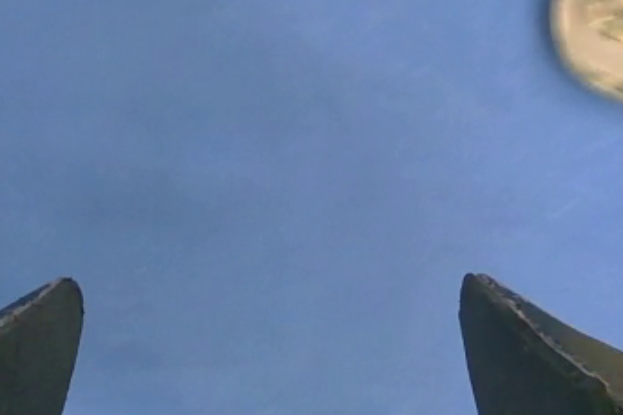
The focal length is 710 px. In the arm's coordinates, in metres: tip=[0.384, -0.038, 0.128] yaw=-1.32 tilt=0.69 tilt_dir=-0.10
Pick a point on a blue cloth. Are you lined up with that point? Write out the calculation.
Blue cloth: pixel (163, 19)
Where the gripper would land if lowered vertically: (200, 180)
Offset right in the picture ≈ -0.011 m
Offset up in the picture ≈ 0.055 m
Picture right, in the arm's axes = (cos(yaw), sin(yaw)) = (cos(-1.32), sin(-1.32)) = (0.248, -0.969)
Picture up, in the arm's axes = (-sin(yaw), cos(yaw)) = (0.969, 0.248)
Move = offset right × picture right + offset up × picture up = -0.011 × (0.248, -0.969) + 0.055 × (0.969, 0.248) = (0.051, 0.024) m
New position = tip + move = (0.384, -0.038) + (0.051, 0.024) = (0.435, -0.014) m
Distance to move = √(0.051² + 0.024²) = 0.056 m
Lined up (within 0.02 m)? 0.056 ≥ 0.02, so no
